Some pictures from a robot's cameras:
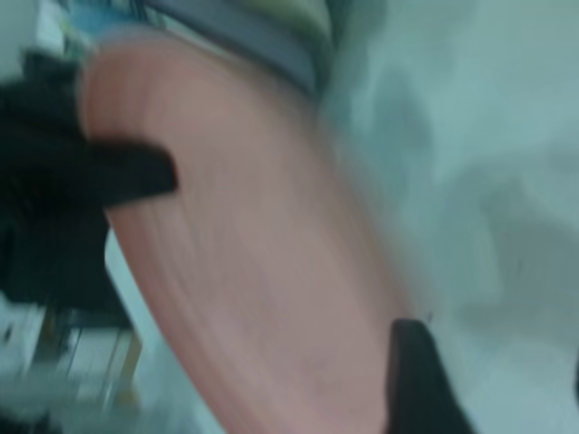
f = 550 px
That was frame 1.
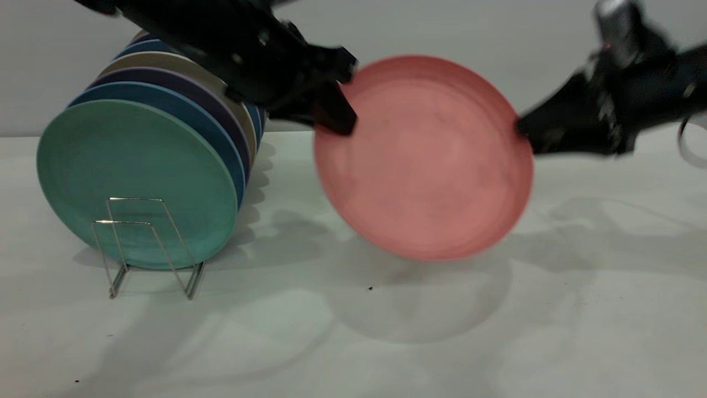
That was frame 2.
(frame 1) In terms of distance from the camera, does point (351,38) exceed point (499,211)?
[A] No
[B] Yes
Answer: [B]
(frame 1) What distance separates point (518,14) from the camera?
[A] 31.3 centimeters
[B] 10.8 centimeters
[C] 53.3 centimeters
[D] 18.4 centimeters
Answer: [A]
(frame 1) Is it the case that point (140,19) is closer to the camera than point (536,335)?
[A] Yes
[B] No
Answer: [B]
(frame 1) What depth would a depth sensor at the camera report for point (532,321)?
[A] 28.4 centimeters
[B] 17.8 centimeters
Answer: [A]
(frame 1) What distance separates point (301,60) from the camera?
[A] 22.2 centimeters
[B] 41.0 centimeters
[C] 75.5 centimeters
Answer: [B]
